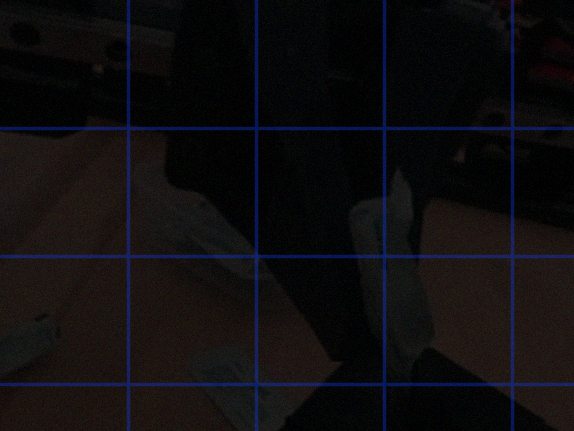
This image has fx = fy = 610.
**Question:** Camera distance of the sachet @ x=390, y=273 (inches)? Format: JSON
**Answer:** {"answer_in": 4.1}

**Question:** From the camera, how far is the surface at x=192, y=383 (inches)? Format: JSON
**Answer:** {"answer_in": 11.9}

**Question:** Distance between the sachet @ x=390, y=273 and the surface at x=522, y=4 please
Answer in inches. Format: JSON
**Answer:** {"answer_in": 88.3}

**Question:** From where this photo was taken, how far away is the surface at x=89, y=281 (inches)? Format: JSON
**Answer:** {"answer_in": 14.2}

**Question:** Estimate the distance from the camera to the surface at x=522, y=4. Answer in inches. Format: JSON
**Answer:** {"answer_in": 81.7}

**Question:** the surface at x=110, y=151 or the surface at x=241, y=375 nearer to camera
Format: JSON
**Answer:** {"answer": "surface at x=241, y=375"}

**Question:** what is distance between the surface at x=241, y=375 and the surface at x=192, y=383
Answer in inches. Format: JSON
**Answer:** {"answer_in": 1.0}

